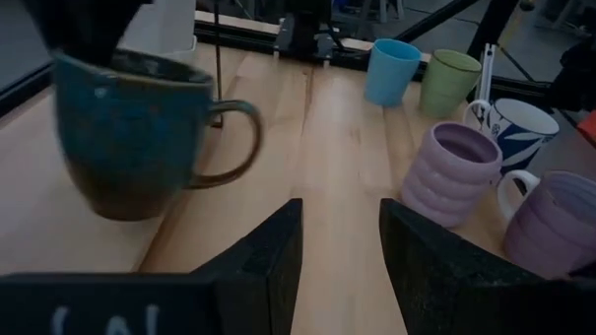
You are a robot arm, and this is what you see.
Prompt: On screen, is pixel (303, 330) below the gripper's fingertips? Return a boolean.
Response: true

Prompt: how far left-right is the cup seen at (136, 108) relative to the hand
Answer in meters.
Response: left by 0.113 meters

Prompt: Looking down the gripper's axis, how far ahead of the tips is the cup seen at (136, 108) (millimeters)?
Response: approximately 81 millimeters

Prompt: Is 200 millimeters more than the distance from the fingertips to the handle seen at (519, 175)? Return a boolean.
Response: false

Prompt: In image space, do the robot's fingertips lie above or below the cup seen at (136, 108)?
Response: below

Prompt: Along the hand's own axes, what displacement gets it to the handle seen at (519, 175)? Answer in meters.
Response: right by 0.223 meters, down by 0.086 meters and forward by 0.242 meters

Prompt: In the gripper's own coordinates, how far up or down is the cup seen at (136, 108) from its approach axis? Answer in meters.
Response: up by 0.022 meters

